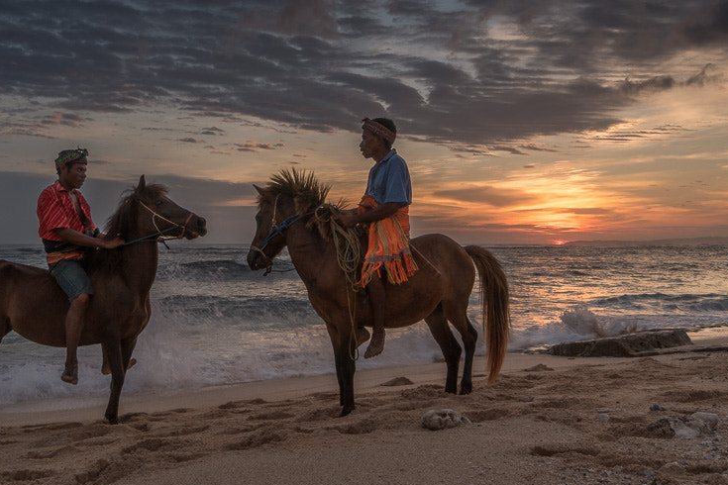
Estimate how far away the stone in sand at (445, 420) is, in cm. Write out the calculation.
Edge pixels: (420, 425), (468, 418)
Physical size ≈ 35.9 cm
Size in the image = √((468 − 420)² + (425 − 418)²) = 49 px
Focal length ≈ 580 px
Distance = focal length × physical size / size in the image = 580 × 35.9 / 49 = 424.9 cm
